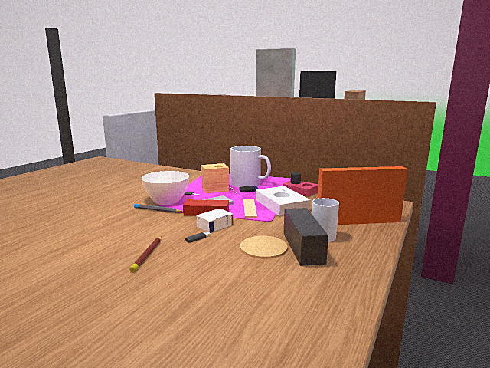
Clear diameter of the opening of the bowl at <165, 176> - 11 cm
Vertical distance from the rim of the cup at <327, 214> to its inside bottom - 7 cm
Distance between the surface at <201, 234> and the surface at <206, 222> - 4 cm
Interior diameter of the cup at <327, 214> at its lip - 5 cm
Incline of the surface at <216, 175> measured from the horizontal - 90°
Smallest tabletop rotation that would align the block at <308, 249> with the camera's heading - 7°
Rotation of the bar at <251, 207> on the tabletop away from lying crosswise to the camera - 88°
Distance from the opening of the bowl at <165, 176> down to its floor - 6 cm
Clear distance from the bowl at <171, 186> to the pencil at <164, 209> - 2 cm
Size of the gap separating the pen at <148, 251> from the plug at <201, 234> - 5 cm
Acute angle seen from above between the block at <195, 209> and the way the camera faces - 88°
